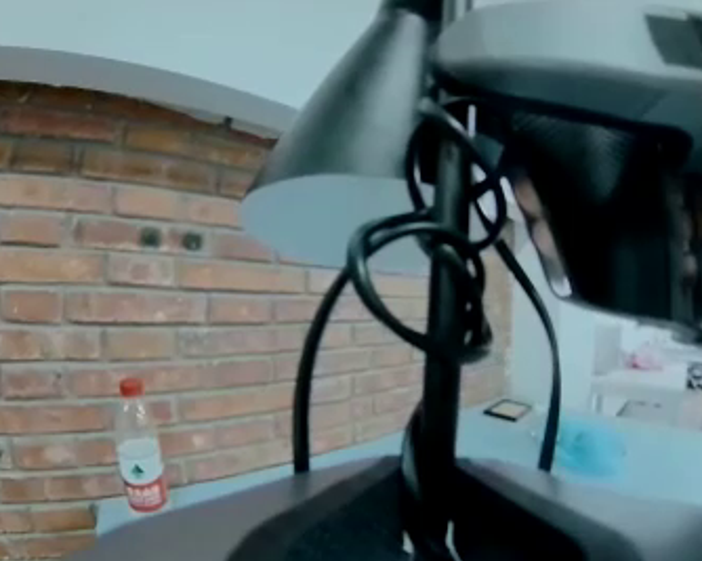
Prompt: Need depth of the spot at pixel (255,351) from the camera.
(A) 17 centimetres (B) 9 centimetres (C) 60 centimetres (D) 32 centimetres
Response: C

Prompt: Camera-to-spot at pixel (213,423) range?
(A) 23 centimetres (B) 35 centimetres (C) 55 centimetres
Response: C

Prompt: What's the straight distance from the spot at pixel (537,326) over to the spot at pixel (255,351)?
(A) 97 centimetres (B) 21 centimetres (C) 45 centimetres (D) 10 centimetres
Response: A

